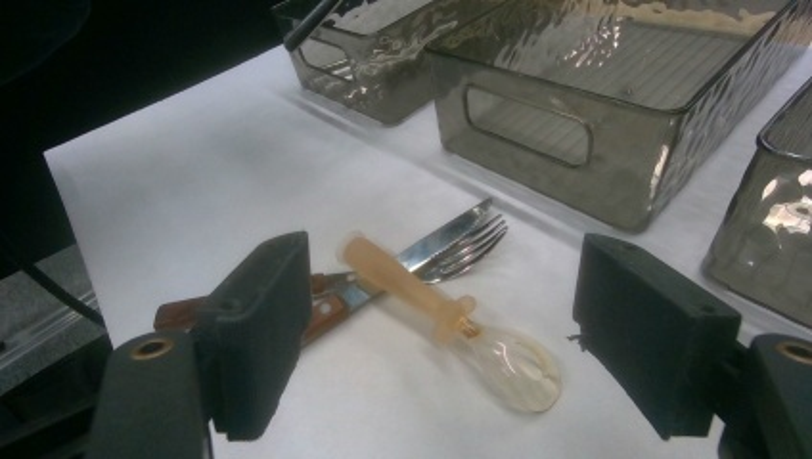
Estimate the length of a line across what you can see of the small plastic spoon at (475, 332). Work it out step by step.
Actual size ≈ 12.4 cm
Edge pixels: (361, 235), (555, 401)
Size in pixels = √((555 − 361)² + (401 − 235)²) = 255 px
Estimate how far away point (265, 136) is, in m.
0.372
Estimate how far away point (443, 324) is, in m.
0.189
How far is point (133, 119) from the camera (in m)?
0.447
